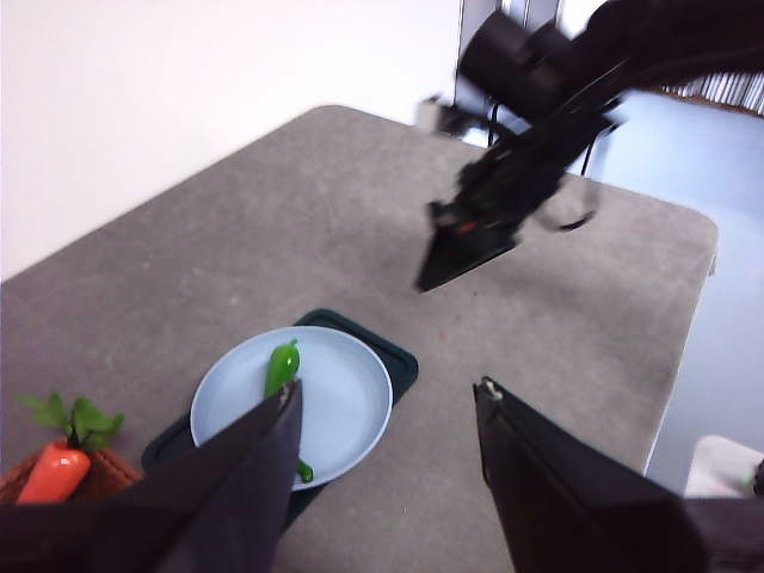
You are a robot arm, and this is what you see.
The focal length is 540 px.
left/right shift for the brown wicker basket @ (x=110, y=474): left 23.7 centimeters
hand-cam up/down offset from the tool axis to the brown wicker basket @ (x=110, y=474): down 23.8 centimeters
remaining stroke from the gripper tips to the brown wicker basket @ (x=110, y=474): 26.1 centimeters
